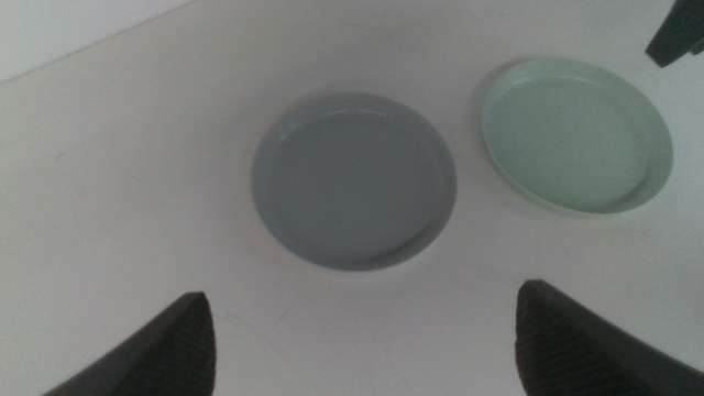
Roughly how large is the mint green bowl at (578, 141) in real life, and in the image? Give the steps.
Actual size ~ 19.3 cm
Edge pixels: (482, 119), (672, 153)
Size in pixels = sqrt((672 - 482)**2 + (153 - 119)**2) = 193 px
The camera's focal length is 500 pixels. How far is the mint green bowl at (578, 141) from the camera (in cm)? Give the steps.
Distance from the camera = focal length * actual size / size in pixels = 500 * 19.3 / 193 = 50.0 cm
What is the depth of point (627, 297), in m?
0.433
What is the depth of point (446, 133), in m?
0.533
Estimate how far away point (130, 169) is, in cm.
48.5
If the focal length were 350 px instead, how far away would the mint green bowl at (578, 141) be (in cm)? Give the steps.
Distance from the camera = focal length * actual size / size in pixels = 350 * 19.3 / 193 = 35.0 cm
